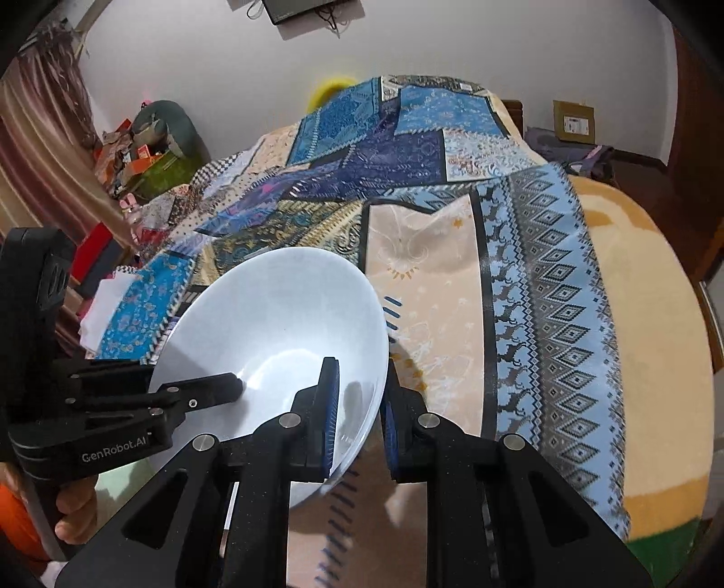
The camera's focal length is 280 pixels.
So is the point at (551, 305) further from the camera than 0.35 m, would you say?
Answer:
No.
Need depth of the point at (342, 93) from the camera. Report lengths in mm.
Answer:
Maybe 555 mm.
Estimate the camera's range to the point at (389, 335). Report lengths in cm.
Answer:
Its depth is about 18.2 cm.
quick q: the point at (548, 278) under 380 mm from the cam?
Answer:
Yes.
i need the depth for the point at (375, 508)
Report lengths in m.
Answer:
Its depth is about 0.114 m.
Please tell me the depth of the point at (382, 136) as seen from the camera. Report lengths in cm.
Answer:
Approximately 42.3 cm.
